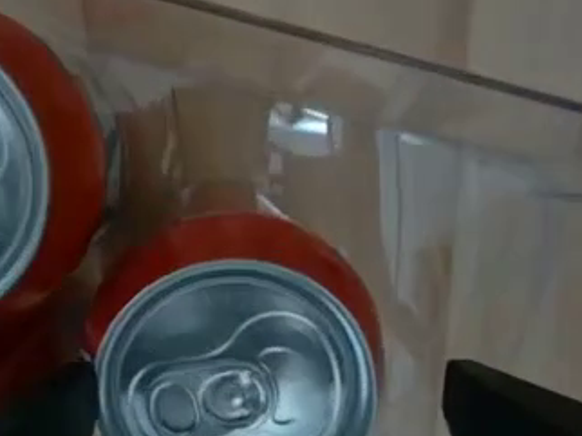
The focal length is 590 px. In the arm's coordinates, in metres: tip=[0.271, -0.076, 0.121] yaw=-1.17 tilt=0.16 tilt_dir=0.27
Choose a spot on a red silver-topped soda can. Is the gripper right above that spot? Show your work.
Red silver-topped soda can: at (241, 386)
Where the gripper would land: (262, 385)
Offset right in the picture ≈ -0.004 m
Offset up in the picture ≈ 0.000 m
Picture right, in the arm's axes = (cos(yaw), sin(yaw)) = (cos(-1.17), sin(-1.17)) = (0.390, -0.921)
Picture up, in the arm's axes = (-sin(yaw), cos(yaw)) = (0.921, 0.390)
Move = offset right * picture right + offset up * picture up = -0.004 * (0.390, -0.921) + 0.000 * (0.921, 0.390) = (-0.002, 0.004) m
New position = tip + move = (0.271, -0.076) + (-0.002, 0.004) = (0.269, -0.072) m
Distance to move = sqrt((-0.002)^2 + 0.004^2) = 0.004 m
Lined up (within 0.02 m)? 0.004 < 0.02, so yes
